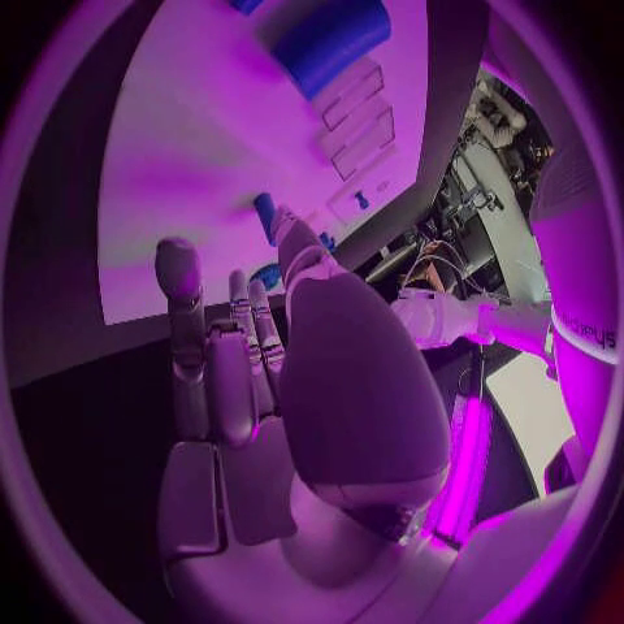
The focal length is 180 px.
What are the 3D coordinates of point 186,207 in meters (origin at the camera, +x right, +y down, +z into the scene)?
(-0.095, -0.066, 0.109)

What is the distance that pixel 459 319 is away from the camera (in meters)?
0.348

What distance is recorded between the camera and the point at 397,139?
0.157 meters

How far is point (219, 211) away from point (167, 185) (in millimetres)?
52

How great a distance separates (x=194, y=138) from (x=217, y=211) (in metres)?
0.062

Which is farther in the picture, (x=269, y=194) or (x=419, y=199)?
(x=419, y=199)

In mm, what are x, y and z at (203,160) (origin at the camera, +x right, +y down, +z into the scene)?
(-71, -82, 89)

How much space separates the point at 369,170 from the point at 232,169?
166 mm

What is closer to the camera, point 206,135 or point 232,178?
point 206,135

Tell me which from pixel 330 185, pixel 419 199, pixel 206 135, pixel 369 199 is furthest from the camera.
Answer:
pixel 419 199

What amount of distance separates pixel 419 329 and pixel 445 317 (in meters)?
0.101

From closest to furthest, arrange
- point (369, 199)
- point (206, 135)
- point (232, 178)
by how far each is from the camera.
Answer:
point (206, 135), point (232, 178), point (369, 199)

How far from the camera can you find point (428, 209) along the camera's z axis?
52.0 cm

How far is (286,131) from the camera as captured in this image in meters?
0.106

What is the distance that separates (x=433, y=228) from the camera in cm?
56.6

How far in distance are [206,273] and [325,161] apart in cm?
17.1

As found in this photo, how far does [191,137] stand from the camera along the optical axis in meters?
0.072

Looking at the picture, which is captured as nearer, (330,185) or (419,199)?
(330,185)

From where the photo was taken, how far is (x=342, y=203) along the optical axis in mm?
226

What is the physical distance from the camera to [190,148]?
0.254 feet

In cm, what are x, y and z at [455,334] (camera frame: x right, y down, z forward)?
(36.1, 4.5, 33.5)

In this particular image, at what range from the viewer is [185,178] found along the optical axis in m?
0.091
